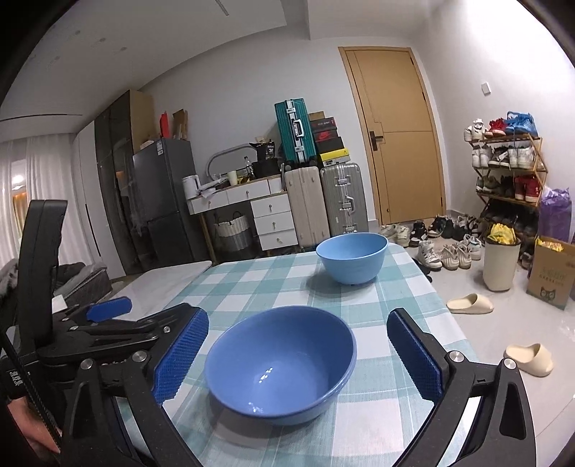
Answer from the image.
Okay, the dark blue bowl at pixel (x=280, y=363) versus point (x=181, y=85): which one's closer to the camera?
the dark blue bowl at pixel (x=280, y=363)

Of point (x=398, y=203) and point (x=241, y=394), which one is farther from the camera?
point (x=398, y=203)

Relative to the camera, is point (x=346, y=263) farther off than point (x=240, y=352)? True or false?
true

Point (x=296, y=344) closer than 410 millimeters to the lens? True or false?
true

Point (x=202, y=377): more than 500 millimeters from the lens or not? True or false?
false

